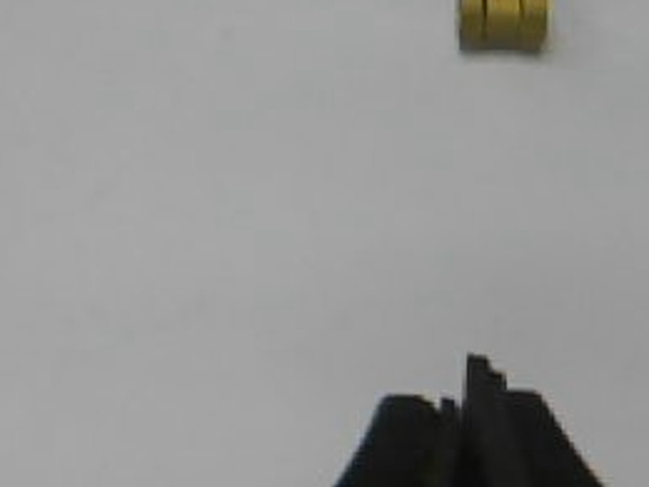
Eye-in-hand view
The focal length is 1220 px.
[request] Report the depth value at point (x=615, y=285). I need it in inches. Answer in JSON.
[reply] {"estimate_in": 15.7}
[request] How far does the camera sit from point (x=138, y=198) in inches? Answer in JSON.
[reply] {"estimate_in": 16.8}
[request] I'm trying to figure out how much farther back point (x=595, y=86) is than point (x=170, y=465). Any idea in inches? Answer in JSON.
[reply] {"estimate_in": 3.8}
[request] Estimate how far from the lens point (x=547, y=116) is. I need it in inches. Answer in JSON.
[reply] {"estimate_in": 17.7}
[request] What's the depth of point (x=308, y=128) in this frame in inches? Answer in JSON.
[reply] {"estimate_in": 17.6}
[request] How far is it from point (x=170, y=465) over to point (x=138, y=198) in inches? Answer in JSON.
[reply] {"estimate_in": 4.1}
